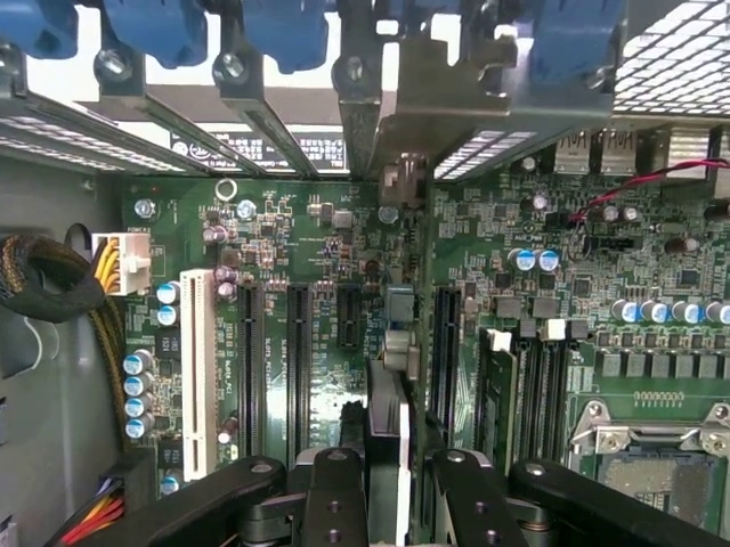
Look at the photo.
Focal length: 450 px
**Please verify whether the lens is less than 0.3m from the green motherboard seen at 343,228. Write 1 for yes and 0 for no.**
1

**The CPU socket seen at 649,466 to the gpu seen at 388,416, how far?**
147mm

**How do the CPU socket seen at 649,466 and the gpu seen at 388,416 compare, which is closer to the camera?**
the gpu

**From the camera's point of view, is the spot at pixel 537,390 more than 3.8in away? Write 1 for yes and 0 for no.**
1

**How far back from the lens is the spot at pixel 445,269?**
188mm

